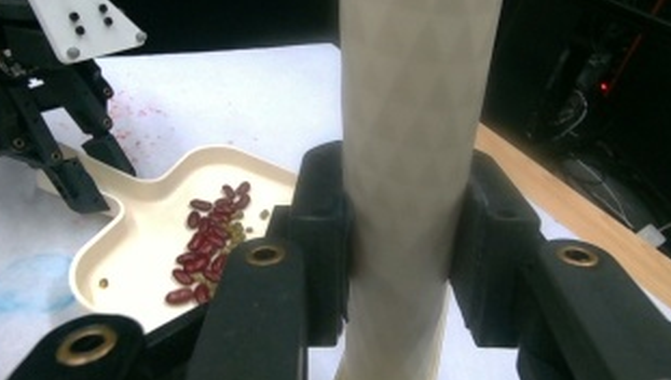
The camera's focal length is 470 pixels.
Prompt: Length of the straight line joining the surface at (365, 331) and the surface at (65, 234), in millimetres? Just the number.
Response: 279

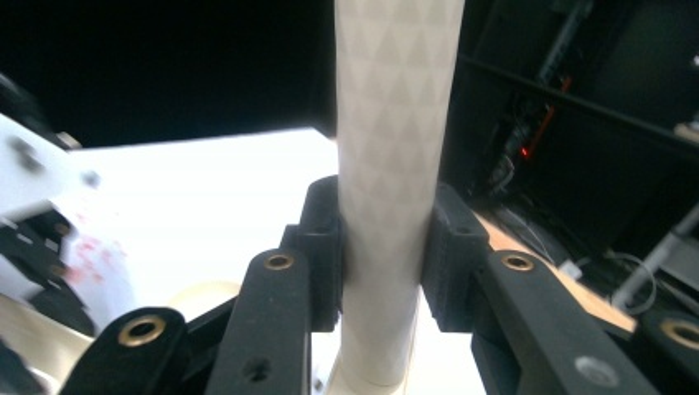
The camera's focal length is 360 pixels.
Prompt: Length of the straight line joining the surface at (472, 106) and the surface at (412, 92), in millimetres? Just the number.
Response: 1508

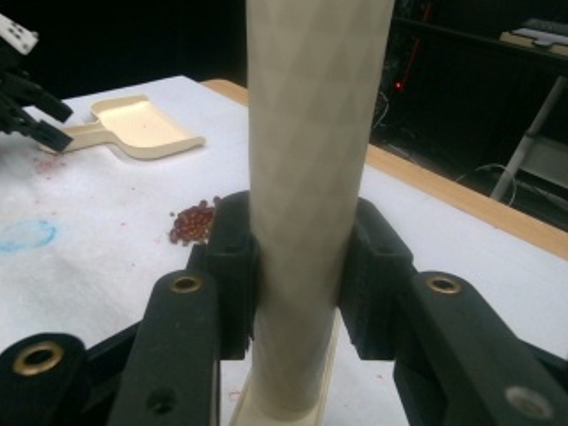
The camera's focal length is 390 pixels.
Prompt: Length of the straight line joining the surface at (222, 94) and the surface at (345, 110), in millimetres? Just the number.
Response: 700

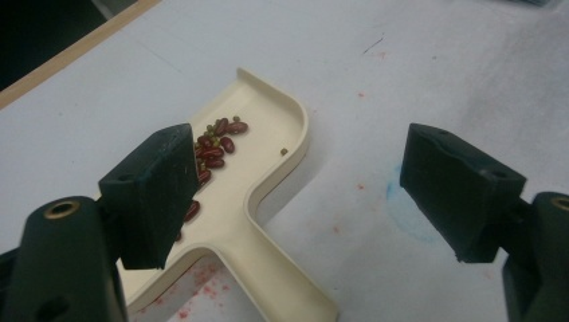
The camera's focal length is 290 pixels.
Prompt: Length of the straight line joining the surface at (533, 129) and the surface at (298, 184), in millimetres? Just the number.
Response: 136

